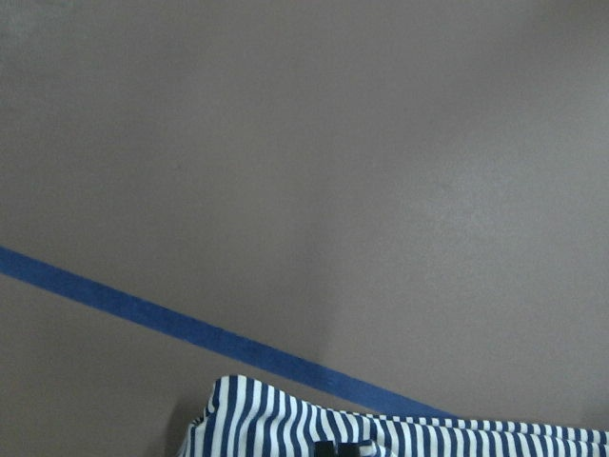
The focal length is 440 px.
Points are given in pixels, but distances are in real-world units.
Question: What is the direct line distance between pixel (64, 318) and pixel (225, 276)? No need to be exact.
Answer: 68 mm.

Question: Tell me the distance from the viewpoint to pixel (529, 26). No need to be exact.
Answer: 275 mm.

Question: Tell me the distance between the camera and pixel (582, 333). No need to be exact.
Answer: 225 mm.

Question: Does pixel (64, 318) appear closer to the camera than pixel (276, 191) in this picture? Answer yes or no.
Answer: Yes.

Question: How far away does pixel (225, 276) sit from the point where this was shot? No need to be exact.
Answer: 200 mm.

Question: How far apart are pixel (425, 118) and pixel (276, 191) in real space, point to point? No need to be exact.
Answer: 95 mm.

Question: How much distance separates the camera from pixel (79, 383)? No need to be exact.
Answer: 178 mm.

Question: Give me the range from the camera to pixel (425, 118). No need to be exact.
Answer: 243 mm.

